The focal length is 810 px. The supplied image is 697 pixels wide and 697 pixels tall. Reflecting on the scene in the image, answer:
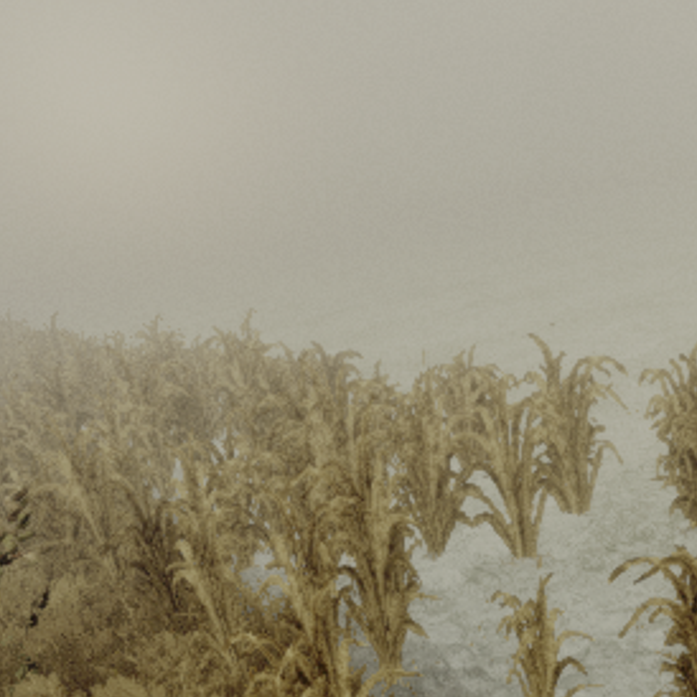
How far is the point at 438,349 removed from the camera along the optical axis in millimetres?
18374

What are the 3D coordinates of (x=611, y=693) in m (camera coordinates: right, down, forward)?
(1.77, 2.34, 5.05)

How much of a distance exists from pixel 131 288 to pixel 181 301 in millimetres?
27070

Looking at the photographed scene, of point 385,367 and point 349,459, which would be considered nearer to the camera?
point 349,459

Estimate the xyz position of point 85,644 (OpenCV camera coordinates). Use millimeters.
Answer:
(-2004, 2374, 6756)

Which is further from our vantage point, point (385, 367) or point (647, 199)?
point (647, 199)

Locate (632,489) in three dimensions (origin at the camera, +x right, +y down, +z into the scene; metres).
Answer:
(3.13, 1.55, 8.42)

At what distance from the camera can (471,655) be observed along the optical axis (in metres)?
5.91

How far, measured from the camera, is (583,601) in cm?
635

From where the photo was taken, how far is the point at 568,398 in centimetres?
753

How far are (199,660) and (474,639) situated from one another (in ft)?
6.64

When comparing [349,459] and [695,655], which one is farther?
[349,459]

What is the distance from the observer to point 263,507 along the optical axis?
27.4ft

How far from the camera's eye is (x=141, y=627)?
292 inches

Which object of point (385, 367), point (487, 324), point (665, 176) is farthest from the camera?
point (665, 176)

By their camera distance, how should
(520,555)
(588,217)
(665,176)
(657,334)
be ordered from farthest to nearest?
(665,176)
(588,217)
(657,334)
(520,555)
